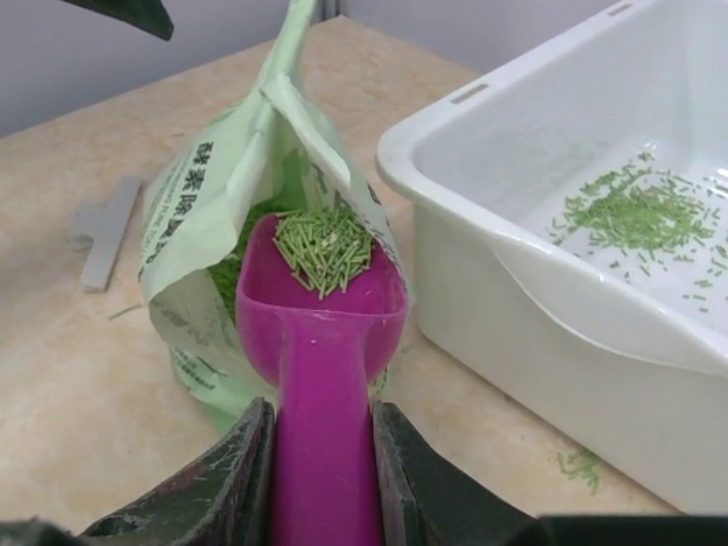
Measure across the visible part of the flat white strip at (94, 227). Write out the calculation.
Physical span ~ 4.5 cm
Edge pixels: (74, 220), (123, 237)
Span in the image = sqrt((123 - 74)**2 + (237 - 220)**2) = 52 px
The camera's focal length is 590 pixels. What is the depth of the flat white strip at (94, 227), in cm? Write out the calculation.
Depth = focal length * physical span / span in the image = 590 * 4.5 / 52 = 51.1 cm
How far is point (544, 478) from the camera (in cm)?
36.3
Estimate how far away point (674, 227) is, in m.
0.52
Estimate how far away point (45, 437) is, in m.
0.38
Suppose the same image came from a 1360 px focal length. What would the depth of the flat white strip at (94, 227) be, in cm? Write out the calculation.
Depth = focal length * physical span / span in the image = 1360 * 4.5 / 52 = 117.7 cm
